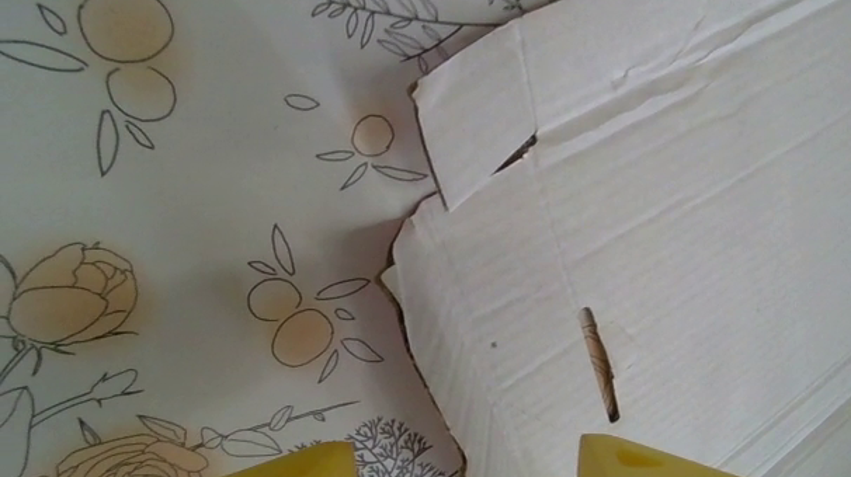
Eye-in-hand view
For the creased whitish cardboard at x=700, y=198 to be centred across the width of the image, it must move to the left.
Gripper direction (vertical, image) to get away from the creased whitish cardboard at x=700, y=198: down.
